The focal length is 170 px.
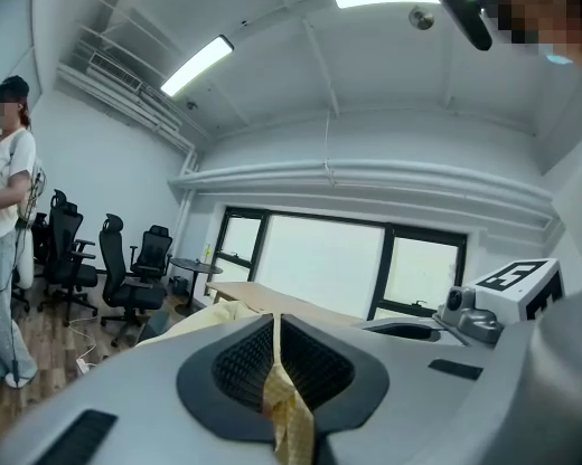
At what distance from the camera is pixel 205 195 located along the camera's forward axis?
3231mm

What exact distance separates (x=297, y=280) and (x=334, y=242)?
0.749 metres

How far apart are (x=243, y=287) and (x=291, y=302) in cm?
55.2

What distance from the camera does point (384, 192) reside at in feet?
5.958

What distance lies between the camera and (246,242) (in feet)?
9.518

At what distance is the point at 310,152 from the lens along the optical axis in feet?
7.384

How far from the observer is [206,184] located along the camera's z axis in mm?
2751

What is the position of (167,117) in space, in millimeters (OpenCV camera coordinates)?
(-2278, -2203, 2355)

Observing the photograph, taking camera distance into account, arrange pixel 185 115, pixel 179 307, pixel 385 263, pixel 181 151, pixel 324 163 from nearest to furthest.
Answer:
1. pixel 324 163
2. pixel 385 263
3. pixel 179 307
4. pixel 185 115
5. pixel 181 151

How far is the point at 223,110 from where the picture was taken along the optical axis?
8.803 feet

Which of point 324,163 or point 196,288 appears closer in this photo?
point 324,163

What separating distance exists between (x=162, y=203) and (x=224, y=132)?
6.754 feet

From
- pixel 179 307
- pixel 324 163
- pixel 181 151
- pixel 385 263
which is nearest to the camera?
pixel 324 163

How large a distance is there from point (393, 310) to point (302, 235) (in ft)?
5.094

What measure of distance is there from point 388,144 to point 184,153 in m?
3.908

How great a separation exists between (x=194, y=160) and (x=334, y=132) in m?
2.959

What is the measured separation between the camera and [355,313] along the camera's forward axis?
195.5 centimetres

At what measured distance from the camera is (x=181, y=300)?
257.3 cm

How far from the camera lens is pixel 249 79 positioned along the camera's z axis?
200.1 cm

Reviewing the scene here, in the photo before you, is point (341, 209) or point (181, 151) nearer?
point (341, 209)

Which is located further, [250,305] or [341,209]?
[341,209]

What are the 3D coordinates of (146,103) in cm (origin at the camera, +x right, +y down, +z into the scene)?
(-246.7, -230.9, 191.3)

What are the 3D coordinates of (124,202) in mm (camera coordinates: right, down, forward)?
(-2997, -563, 2238)
